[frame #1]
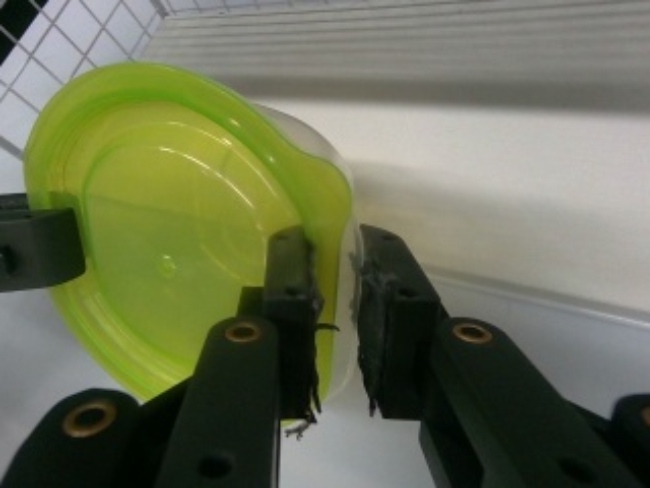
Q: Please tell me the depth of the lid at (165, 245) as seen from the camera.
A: about 0.125 m
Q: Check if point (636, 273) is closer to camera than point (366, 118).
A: yes
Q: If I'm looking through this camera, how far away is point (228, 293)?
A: about 0.121 m
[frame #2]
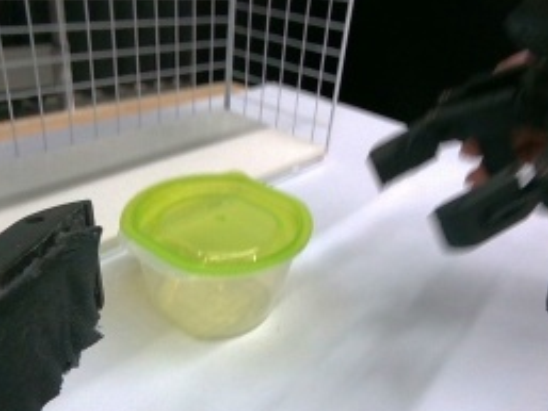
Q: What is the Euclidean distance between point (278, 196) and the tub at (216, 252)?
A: about 0.067 m
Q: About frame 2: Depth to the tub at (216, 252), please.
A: about 0.246 m
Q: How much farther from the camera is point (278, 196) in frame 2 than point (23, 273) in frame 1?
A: 0.192 m
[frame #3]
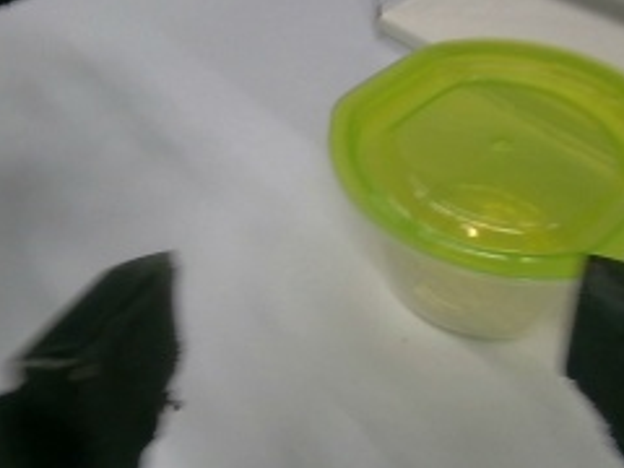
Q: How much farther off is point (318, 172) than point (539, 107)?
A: about 0.072 m
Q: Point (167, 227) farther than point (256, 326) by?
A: about 0.039 m
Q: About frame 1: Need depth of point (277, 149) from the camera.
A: about 0.094 m
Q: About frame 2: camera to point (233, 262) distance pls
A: about 0.236 m
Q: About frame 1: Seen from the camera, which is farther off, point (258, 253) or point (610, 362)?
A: point (610, 362)
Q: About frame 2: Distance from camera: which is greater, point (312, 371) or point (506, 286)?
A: point (506, 286)
